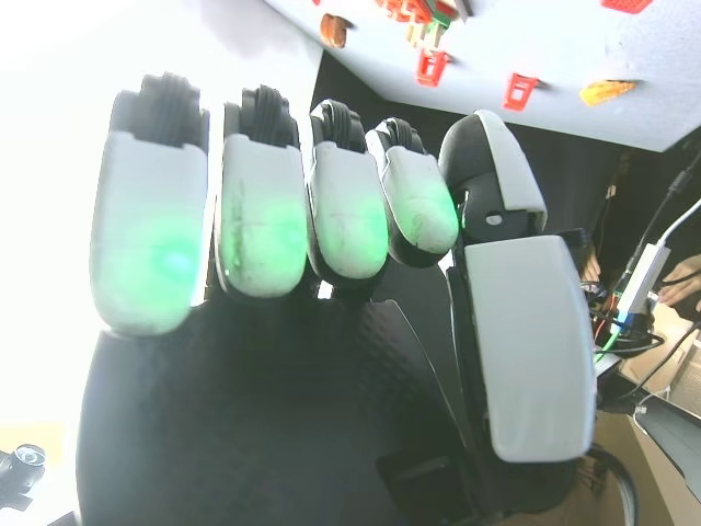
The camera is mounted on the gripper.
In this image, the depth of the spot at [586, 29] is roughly 32.2 cm.
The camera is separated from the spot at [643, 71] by 36.3 cm.
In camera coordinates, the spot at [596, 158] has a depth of 82.1 cm.
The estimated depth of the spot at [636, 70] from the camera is 36.5 cm.
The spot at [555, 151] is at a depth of 81.5 cm.
